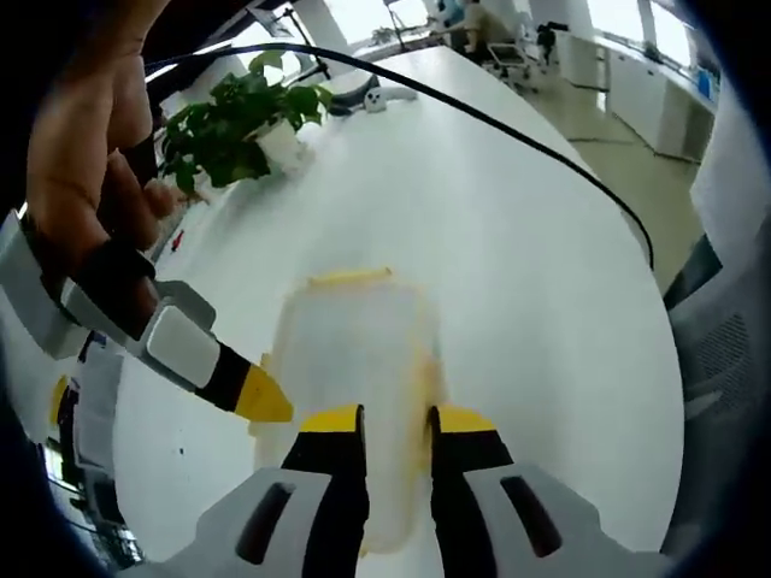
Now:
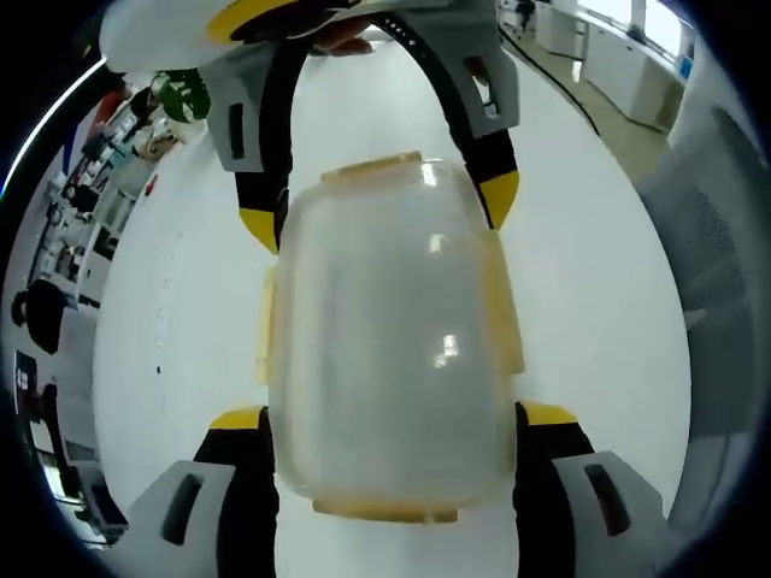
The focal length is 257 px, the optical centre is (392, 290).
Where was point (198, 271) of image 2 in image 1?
hidden
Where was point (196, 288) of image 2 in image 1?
hidden
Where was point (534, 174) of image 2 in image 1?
[556, 334]
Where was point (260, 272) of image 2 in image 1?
hidden
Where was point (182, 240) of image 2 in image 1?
hidden
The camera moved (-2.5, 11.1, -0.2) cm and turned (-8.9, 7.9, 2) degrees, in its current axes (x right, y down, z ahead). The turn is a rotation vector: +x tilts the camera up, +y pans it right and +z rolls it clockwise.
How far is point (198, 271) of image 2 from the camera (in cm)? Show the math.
Same point in image 1: hidden, so can't triangulate
Depth ≈ 24.8 cm
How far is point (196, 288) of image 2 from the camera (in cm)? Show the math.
Same point in image 1: hidden, so can't triangulate
Depth ≈ 23.8 cm
